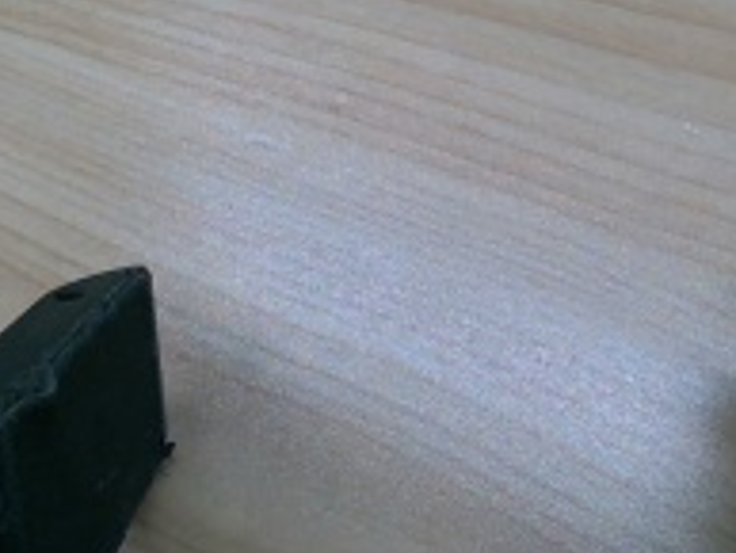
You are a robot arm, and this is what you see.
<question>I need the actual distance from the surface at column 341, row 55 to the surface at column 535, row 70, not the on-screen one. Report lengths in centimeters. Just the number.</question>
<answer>3.1</answer>
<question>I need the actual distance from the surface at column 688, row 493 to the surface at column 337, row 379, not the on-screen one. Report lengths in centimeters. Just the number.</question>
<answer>4.5</answer>
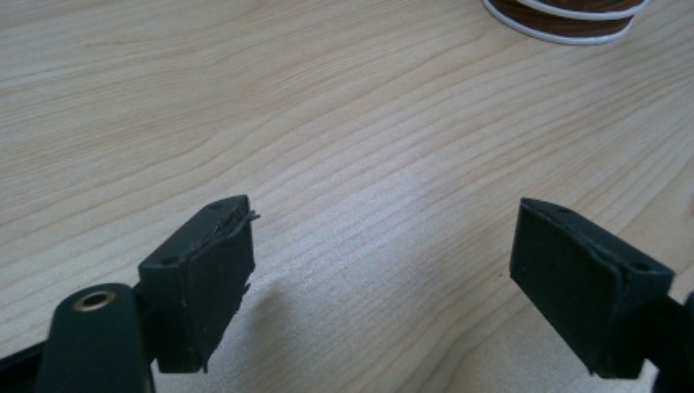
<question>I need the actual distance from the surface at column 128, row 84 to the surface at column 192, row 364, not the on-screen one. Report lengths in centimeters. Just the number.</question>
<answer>15.2</answer>
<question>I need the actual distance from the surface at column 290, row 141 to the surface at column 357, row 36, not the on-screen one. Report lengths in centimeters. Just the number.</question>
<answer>8.4</answer>
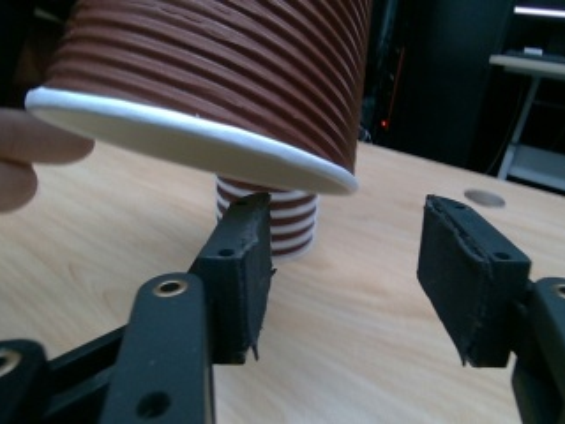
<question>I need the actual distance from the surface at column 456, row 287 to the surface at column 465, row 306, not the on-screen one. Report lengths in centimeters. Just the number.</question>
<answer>0.5</answer>
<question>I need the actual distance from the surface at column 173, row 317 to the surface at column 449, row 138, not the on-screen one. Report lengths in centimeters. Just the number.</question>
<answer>180.2</answer>
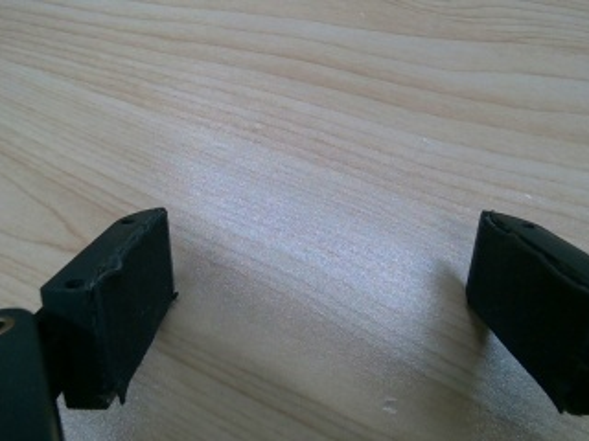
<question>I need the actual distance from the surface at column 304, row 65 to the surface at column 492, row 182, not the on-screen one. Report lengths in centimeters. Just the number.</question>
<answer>7.3</answer>
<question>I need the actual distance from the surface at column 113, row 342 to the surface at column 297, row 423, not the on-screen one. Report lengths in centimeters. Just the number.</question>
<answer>4.6</answer>
